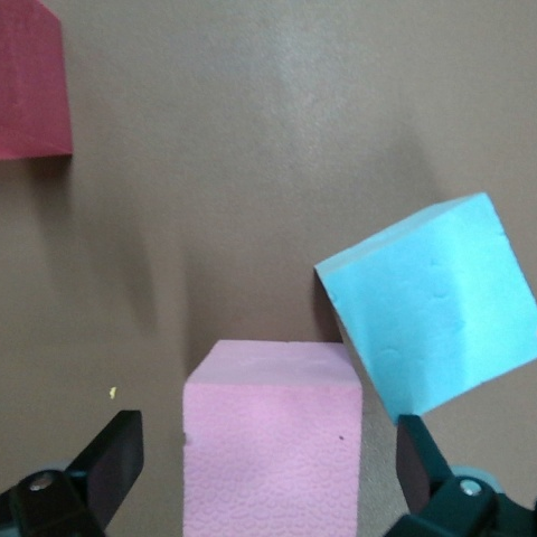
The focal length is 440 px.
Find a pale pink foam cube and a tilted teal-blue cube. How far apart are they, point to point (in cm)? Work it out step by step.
Pale pink foam cube: at (272, 435), depth ≈ 14.3 cm
Tilted teal-blue cube: at (434, 319), depth ≈ 14.5 cm
Offset across the image ≈ 6.6 cm
Depth offset = 14.5 - 14.3 = 0.2 cm
Straight-line distance = √(offset across the image² + depth offset²) = √(6.6² + 0.2²) = 6.6 cm
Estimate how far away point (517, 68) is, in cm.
19.3
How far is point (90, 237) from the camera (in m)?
0.20
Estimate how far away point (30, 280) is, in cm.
20.1
